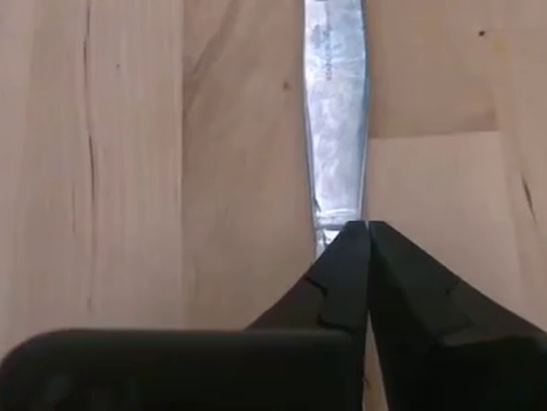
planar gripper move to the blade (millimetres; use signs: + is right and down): -9, -36
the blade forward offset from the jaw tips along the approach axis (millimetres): 38
